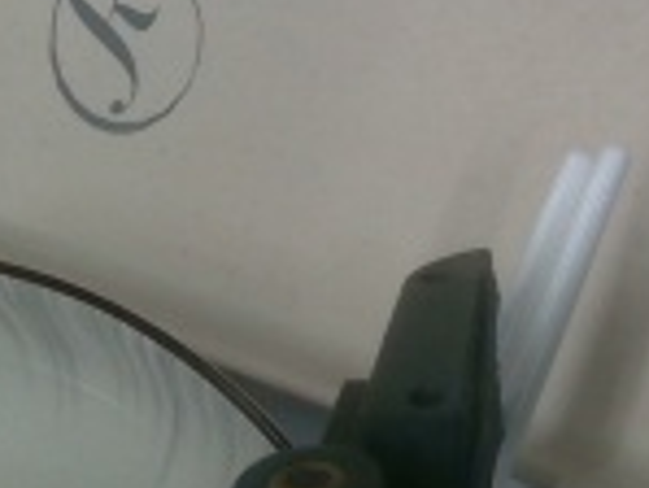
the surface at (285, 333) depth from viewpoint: 6.1 in.
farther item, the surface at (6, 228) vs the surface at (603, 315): The surface at (6, 228).
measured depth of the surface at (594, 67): 5.8 in.
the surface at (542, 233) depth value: 5.6 in.
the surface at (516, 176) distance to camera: 5.8 in.
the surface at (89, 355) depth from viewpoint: 5.7 in.
